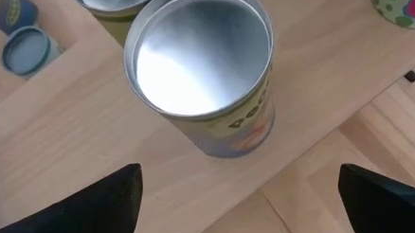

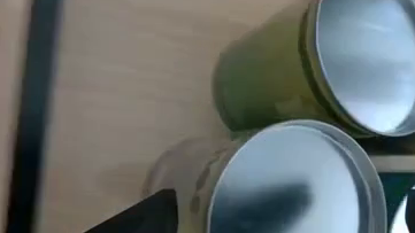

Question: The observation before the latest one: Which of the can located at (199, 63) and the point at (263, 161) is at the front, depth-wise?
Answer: Between the can located at (199, 63) and the point at (263, 161), the one more in the foreground is the can located at (199, 63).

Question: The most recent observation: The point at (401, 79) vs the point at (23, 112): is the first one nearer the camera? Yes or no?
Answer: Yes

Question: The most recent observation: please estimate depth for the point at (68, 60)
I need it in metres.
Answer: The camera sees the point at (68, 60) at a depth of 0.191 m.

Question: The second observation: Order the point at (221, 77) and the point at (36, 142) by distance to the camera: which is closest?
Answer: Of the point at (221, 77) and the point at (36, 142), the one in front from the camera's view is the point at (36, 142).

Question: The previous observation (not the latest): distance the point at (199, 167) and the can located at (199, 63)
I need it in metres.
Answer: The point at (199, 167) and the can located at (199, 63) are 0.105 m apart.

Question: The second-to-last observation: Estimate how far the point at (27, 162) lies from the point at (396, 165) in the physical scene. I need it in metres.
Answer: Taking depth into account, the point at (396, 165) and the point at (27, 162) are 0.360 m apart.

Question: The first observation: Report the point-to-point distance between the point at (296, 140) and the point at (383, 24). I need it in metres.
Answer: Taking depth into account, the point at (296, 140) and the point at (383, 24) are 0.109 m apart.

